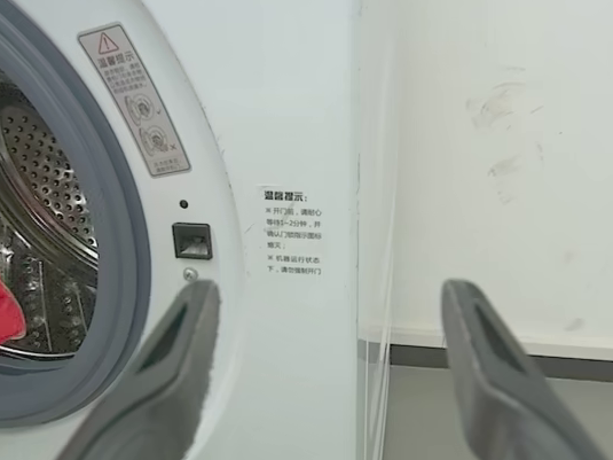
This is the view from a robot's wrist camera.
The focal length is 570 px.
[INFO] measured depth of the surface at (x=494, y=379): 0.086 meters.
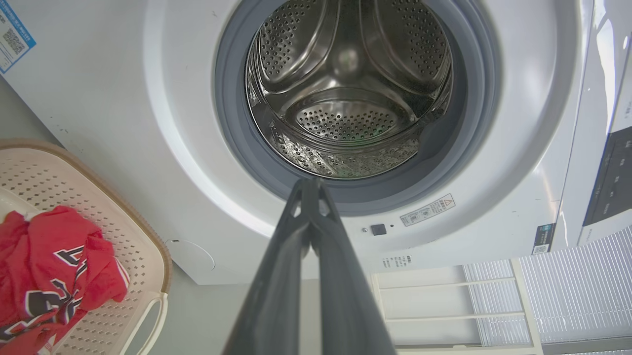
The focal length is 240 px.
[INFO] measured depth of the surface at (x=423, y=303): 1.896 meters.
